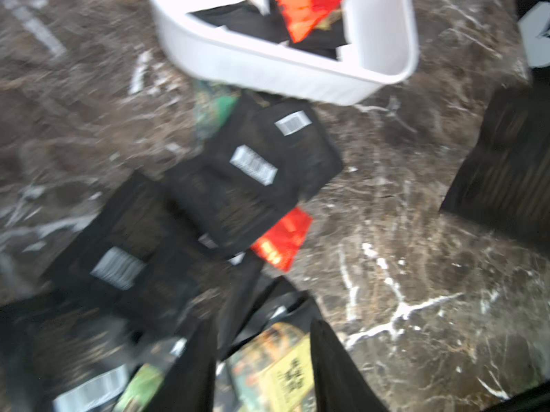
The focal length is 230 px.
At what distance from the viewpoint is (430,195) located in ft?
0.981

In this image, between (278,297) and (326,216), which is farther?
(326,216)

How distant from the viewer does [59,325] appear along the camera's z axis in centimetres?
14.3

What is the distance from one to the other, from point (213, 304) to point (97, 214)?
0.325ft

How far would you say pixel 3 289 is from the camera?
14.1cm

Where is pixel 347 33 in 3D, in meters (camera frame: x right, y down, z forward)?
(0.086, -0.191, 0.271)

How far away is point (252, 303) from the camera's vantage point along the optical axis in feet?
0.626

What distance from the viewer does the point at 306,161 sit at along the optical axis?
0.222 m

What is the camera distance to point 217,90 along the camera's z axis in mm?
210

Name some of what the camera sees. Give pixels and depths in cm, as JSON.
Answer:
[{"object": "yellow sachet", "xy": [288, 371], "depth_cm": 18.0}]

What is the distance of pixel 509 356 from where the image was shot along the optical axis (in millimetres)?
305

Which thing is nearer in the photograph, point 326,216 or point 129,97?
point 129,97

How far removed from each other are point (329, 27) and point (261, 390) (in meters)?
0.327

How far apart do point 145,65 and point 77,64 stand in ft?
0.157

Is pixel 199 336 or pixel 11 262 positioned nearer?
pixel 199 336

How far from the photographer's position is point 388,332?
243 mm

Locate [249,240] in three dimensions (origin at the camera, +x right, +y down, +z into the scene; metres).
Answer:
(-0.020, 0.025, 0.178)

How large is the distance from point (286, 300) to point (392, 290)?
12.7cm
